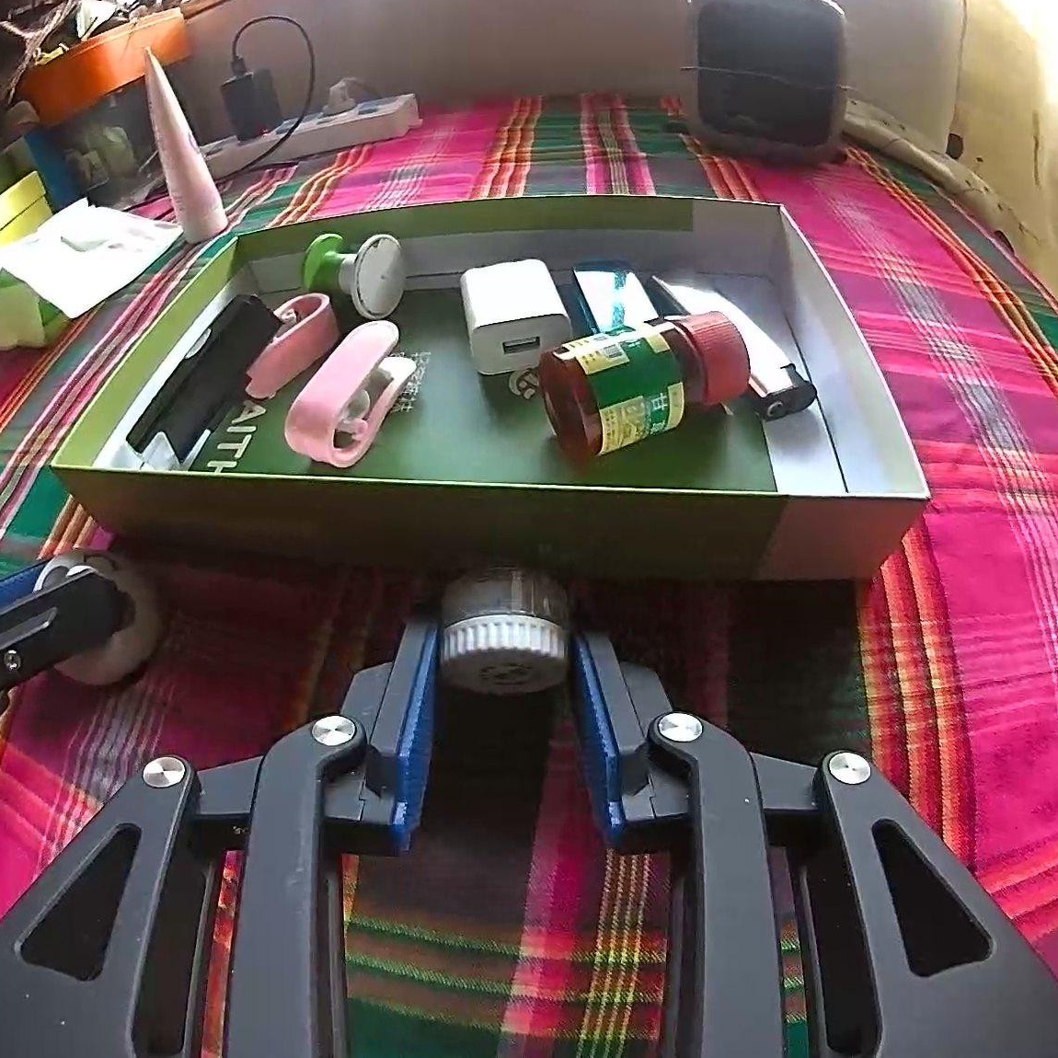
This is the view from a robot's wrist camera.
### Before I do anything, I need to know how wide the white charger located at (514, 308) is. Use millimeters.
Roughly 31 millimeters.

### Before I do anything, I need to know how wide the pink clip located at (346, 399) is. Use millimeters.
Roughly 25 millimeters.

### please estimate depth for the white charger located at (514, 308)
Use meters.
Roughly 0.176 meters.

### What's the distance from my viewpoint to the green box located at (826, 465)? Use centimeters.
Roughly 14.7 centimeters.

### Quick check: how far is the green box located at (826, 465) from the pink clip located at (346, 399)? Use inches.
Roughly 5.5 inches.

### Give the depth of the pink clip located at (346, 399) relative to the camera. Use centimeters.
Roughly 15.5 centimeters.

